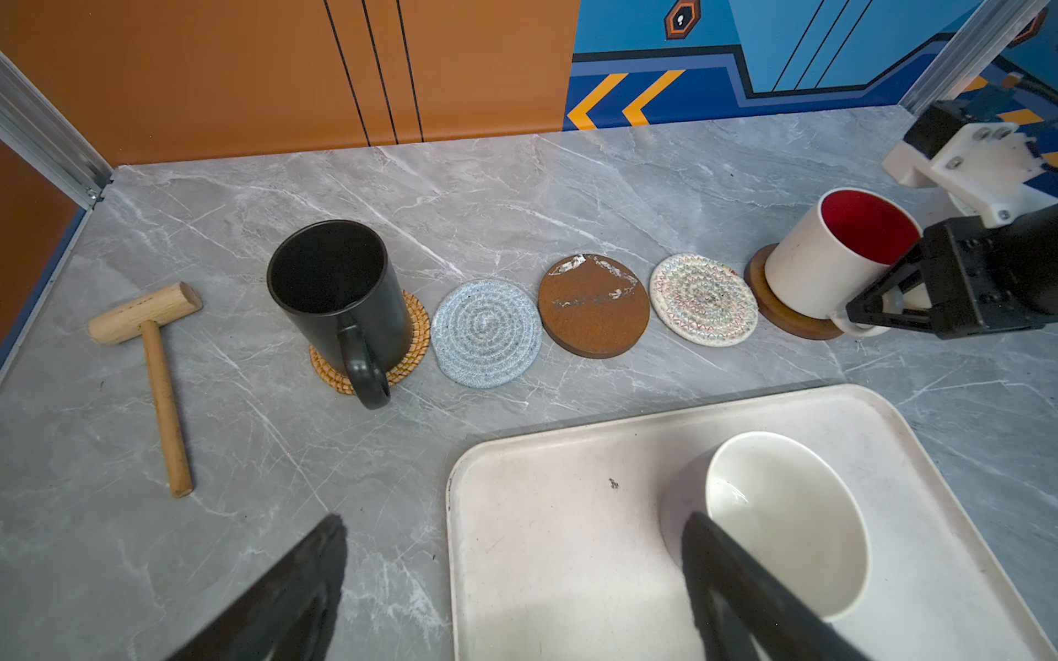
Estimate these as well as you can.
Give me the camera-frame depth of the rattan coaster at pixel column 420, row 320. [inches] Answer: 13.9
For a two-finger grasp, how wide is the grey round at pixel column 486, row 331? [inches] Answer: 4.0
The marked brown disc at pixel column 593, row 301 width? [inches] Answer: 4.2
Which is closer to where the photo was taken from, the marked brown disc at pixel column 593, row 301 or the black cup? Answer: black cup
